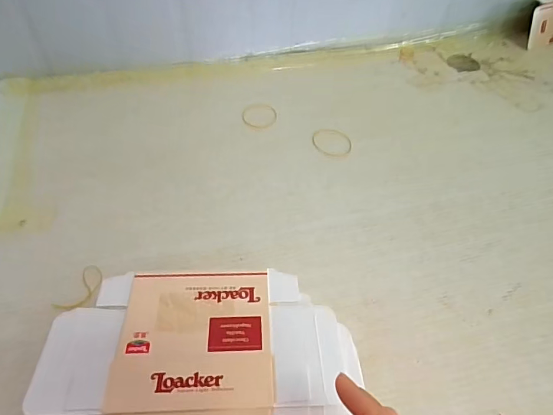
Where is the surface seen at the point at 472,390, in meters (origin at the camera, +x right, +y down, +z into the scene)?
(0.155, 0.145, 0.315)

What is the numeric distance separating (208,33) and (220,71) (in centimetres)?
5.5

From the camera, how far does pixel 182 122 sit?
525 mm

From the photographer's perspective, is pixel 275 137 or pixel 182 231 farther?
pixel 275 137

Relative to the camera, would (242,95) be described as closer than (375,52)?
Yes

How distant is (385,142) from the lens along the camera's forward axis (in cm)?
50.3

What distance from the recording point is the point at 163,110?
543mm

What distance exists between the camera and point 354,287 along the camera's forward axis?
0.370 m

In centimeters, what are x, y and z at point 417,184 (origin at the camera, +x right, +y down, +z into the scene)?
(16.4, -2.7, 46.2)

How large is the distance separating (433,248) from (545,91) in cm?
39.1

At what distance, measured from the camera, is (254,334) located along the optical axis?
272mm

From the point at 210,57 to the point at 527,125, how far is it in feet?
1.542

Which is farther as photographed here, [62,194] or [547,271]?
[62,194]

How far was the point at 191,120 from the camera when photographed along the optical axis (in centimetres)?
52.5

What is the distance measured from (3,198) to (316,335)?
1.196ft

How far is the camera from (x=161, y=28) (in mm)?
575

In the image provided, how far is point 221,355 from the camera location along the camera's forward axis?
261 mm

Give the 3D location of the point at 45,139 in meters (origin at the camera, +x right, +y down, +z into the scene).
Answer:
(-0.285, -0.084, 0.489)

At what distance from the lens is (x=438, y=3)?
0.654m

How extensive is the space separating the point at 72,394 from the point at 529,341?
1.174 ft

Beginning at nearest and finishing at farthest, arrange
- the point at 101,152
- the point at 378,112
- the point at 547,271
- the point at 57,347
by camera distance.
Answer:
1. the point at 57,347
2. the point at 547,271
3. the point at 101,152
4. the point at 378,112

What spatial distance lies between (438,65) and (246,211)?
17.16 inches

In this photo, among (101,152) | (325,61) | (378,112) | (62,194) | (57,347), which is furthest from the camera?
(325,61)
